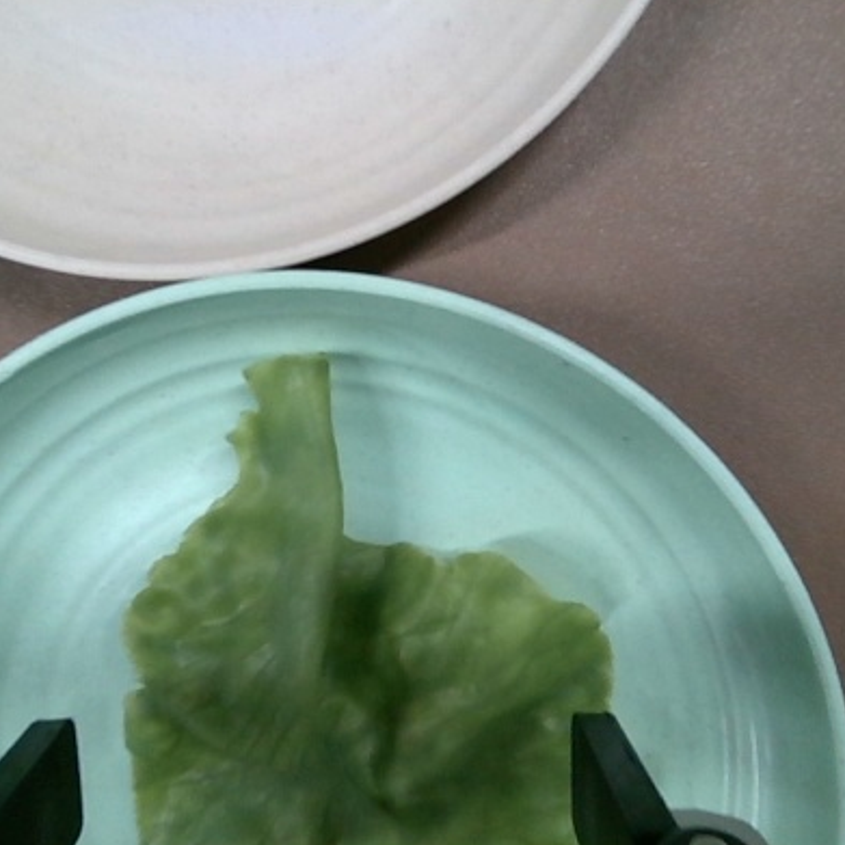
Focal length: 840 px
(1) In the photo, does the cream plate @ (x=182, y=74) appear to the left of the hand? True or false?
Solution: true
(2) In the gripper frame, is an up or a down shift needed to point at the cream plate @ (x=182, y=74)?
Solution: It's up.
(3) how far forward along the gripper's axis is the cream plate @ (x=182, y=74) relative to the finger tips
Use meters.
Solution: Still 0.016 m.
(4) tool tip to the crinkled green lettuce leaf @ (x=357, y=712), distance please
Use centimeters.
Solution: I'd put it at 0.7 cm.
